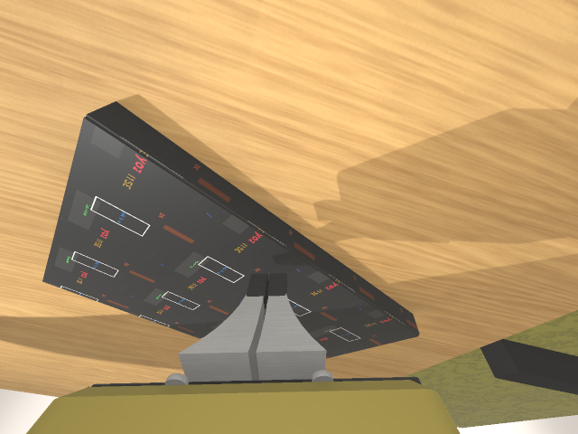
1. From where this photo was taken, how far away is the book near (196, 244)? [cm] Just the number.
11.1
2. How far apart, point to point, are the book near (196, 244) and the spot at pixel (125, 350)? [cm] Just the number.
28.9
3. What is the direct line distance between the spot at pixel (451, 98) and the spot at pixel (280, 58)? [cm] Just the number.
5.7
